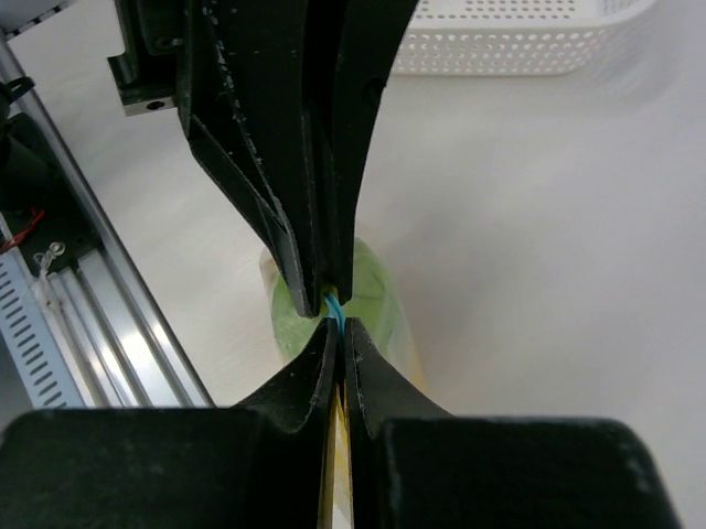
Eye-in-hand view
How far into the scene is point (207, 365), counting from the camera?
37.5 cm
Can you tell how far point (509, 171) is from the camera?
40.6 cm
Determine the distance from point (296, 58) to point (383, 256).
29.8 cm
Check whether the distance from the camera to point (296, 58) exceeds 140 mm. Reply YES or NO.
NO
